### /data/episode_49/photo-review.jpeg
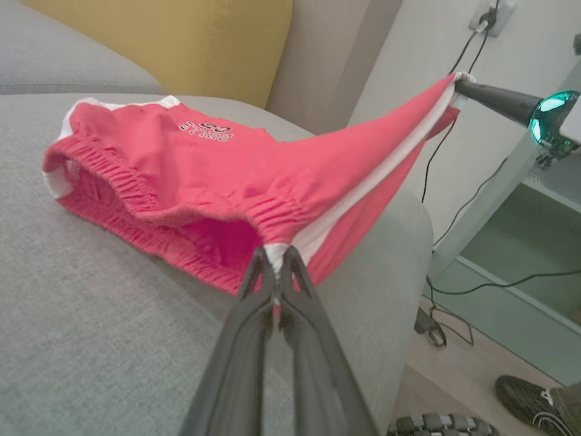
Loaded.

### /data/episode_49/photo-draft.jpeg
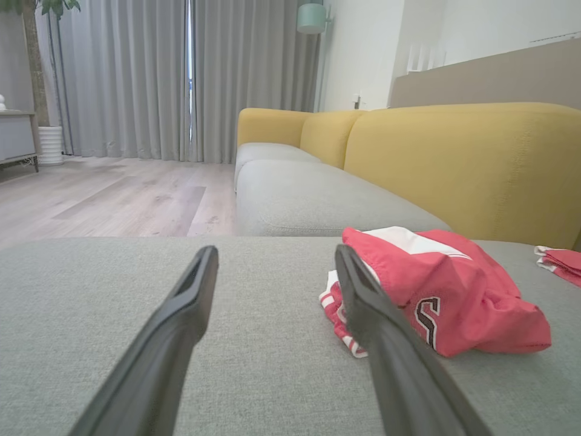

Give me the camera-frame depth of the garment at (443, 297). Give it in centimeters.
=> 26.0
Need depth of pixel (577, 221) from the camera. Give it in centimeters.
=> 80.1
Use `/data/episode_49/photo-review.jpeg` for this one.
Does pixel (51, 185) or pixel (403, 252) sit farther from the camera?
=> pixel (403, 252)
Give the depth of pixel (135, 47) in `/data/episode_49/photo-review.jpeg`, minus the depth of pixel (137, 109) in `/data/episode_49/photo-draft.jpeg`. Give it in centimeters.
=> -262.5
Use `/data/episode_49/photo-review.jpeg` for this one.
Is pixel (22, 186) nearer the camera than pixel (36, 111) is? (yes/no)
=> yes
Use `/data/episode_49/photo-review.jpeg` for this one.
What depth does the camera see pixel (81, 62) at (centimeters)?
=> 55.4
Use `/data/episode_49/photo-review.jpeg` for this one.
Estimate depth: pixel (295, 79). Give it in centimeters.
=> 90.6
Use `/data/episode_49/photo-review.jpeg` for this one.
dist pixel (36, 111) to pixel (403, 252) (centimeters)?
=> 42.1
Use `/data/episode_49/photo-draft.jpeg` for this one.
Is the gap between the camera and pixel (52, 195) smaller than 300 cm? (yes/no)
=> yes
